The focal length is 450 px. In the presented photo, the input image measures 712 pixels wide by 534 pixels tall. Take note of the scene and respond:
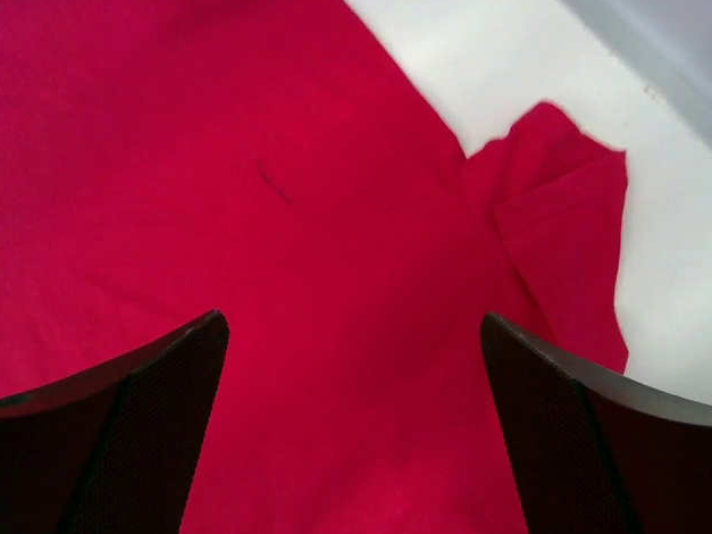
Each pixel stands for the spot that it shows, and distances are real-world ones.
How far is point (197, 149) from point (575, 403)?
295 mm

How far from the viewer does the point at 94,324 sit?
11.95 inches

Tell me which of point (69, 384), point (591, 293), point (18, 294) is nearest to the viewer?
point (69, 384)

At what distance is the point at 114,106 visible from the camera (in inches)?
12.84

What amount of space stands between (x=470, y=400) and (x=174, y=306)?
201mm

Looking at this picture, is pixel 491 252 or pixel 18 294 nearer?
pixel 491 252

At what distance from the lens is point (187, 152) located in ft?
1.029

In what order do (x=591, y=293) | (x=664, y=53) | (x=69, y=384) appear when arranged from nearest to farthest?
1. (x=69, y=384)
2. (x=591, y=293)
3. (x=664, y=53)

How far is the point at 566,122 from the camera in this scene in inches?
11.14

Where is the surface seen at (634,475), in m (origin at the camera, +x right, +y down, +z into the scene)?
(0.043, 0.032, 0.068)

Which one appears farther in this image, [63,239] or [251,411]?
[63,239]

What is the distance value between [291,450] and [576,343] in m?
0.184

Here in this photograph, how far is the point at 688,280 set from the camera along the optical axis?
0.262 metres

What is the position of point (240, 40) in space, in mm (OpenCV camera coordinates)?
(-84, -164, 320)

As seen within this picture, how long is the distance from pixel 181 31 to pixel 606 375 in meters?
0.357

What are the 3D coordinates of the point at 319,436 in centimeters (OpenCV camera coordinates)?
(-2.2, 10.5, 27.3)

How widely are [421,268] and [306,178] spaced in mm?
98

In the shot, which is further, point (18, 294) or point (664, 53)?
point (18, 294)

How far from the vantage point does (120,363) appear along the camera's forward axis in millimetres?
100

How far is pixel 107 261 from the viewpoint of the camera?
31.0 centimetres

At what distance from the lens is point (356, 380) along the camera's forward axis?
276mm

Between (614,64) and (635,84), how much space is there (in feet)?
0.062

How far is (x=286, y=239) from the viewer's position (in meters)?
0.296
